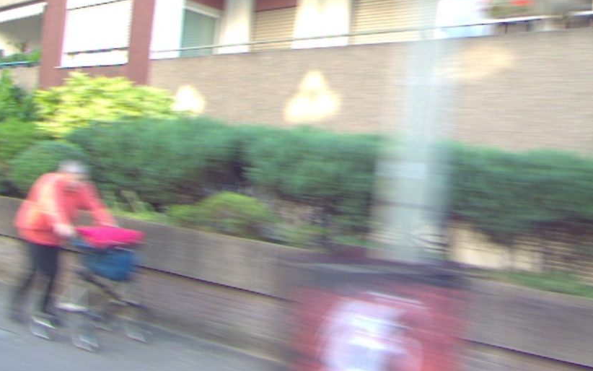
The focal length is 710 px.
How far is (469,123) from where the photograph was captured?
7.25 meters

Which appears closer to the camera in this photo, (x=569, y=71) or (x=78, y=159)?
(x=569, y=71)

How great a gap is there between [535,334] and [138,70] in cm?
1024

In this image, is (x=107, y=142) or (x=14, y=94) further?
(x=14, y=94)

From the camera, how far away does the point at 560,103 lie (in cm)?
640

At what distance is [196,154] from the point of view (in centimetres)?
678

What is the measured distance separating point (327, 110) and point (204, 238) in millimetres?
3220

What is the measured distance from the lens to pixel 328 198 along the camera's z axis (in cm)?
572

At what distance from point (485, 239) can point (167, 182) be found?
3.38 meters

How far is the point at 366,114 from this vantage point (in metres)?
8.51

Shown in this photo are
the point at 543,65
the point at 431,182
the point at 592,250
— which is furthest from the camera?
the point at 543,65

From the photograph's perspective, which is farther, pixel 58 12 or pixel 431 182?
pixel 58 12

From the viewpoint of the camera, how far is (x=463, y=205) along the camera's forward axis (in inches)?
193

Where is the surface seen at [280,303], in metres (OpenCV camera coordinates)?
(-0.12, 0.92, 5.84)

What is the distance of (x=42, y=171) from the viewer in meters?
7.75

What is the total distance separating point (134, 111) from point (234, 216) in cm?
307

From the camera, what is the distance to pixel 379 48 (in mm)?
8448

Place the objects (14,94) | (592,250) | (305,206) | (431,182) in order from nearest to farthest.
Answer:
1. (431,182)
2. (592,250)
3. (305,206)
4. (14,94)

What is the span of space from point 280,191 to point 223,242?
25.7 inches

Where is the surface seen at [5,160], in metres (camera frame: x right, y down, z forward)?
(-3.29, -0.26, 9.05)

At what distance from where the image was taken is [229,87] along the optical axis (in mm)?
10880

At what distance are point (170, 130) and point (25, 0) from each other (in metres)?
11.8

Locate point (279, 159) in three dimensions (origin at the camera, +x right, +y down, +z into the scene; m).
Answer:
(-0.12, -0.22, 6.24)
